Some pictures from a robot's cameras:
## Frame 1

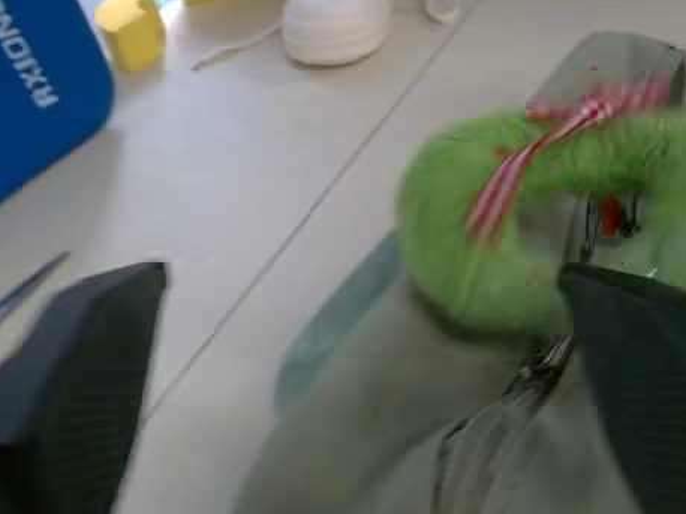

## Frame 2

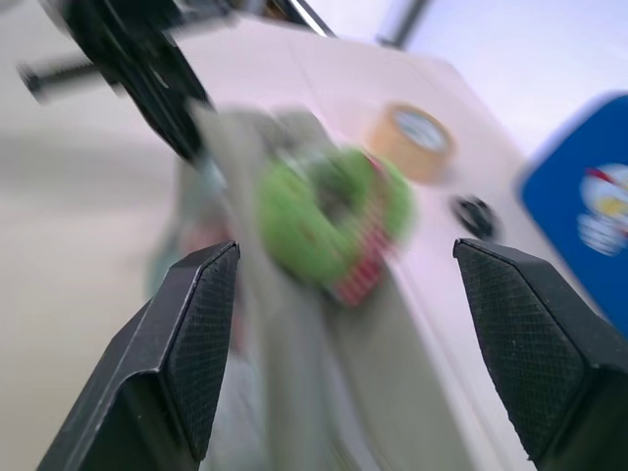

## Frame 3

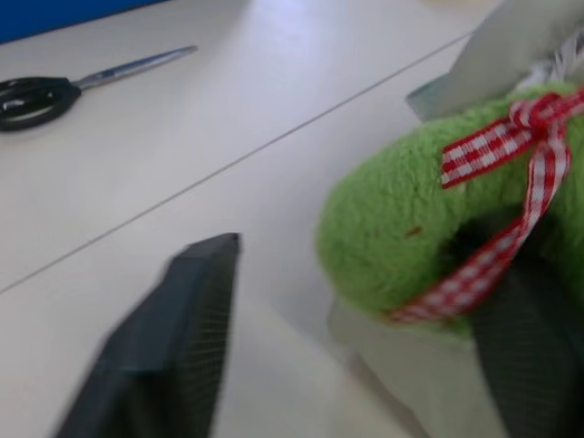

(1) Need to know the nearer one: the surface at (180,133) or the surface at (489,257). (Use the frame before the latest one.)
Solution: surface at (489,257)
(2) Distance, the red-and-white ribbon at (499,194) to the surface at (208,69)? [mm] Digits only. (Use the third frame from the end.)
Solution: 475
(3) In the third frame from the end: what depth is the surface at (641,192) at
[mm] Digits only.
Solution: 149
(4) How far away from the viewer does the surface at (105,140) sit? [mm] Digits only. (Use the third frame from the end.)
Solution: 499
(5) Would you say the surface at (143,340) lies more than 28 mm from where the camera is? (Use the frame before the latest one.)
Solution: yes
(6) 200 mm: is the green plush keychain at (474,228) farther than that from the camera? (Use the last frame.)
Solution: no
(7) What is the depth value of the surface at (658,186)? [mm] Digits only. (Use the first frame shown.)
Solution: 145
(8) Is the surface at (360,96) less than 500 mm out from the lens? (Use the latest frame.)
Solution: yes
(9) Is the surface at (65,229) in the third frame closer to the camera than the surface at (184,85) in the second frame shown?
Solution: no
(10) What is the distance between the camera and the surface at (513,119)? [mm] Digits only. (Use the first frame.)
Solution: 158
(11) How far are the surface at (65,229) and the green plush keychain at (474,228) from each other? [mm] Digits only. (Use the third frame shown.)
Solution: 217
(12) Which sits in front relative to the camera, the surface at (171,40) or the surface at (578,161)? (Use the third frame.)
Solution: surface at (578,161)
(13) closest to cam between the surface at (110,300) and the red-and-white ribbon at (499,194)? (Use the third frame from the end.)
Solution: surface at (110,300)
